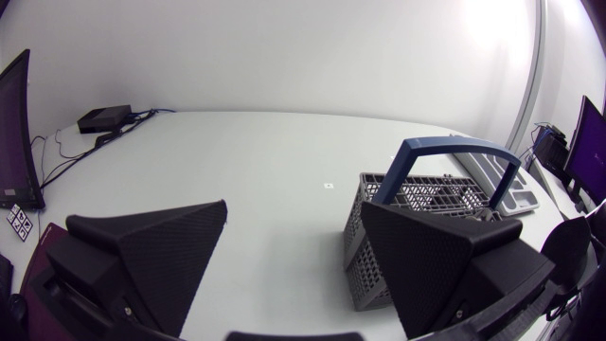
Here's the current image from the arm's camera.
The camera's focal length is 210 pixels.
[request] Does the point at (300, 14) sit beyond the 1000mm mark from the camera?
[A] No [B] Yes
[reply] A
[request] How far is the point at (365, 224) away from the point at (428, 67)?
[A] 5513mm [B] 1557mm [C] 828mm [D] 2930mm
[reply] C
[request] Estimate how far from the lens the point at (365, 224) is.
[A] 276mm [B] 107mm [C] 444mm [D] 172mm
[reply] B
[request] Which has the larger depth value, the point at (363, 213) or the point at (428, 67)?
[A] the point at (428, 67) [B] the point at (363, 213)
[reply] A
